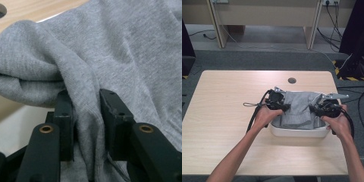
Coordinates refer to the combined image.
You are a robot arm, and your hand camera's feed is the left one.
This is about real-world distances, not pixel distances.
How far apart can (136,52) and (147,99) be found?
0.113 feet

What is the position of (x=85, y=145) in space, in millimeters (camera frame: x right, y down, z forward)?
(-3, 28, 84)

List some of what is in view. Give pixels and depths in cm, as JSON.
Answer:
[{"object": "grey garment", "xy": [123, 64], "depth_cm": 11.5}]

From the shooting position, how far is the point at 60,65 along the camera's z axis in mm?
85

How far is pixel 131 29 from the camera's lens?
0.124m

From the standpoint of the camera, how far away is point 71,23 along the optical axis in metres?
0.118

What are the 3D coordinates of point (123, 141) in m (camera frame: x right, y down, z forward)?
(0.014, 0.023, 0.077)

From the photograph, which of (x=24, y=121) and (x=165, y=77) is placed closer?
(x=165, y=77)

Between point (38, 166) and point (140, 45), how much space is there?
0.108 m

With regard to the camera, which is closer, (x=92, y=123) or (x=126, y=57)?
(x=92, y=123)

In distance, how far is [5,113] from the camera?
0.188 m

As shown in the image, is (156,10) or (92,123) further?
(156,10)

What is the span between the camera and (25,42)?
8.9 cm

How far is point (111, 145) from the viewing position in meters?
0.079

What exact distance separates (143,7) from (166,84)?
6.1 cm

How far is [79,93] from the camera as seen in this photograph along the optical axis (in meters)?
0.085

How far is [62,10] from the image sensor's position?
1.053 ft

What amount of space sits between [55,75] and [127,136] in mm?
50
